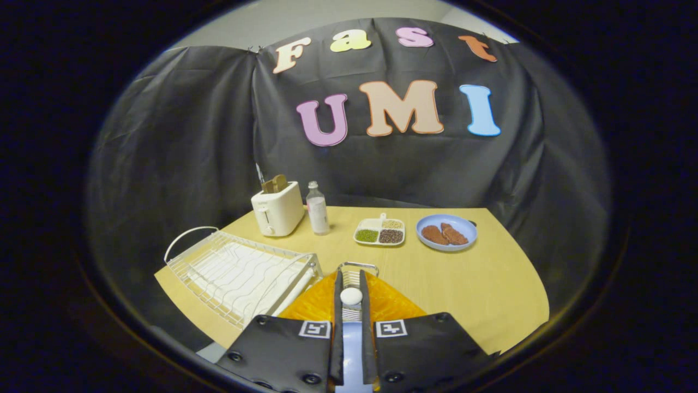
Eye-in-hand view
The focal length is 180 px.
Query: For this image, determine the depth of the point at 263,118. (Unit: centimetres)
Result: ~86.8 cm
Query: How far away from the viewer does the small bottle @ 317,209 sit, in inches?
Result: ~20.7 in
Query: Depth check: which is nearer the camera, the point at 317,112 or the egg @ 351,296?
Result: The egg @ 351,296
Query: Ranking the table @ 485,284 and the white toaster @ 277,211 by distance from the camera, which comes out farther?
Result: The white toaster
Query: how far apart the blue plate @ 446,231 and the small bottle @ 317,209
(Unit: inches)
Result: ~15.5 in
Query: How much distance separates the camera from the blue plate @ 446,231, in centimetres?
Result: ~47.3 cm
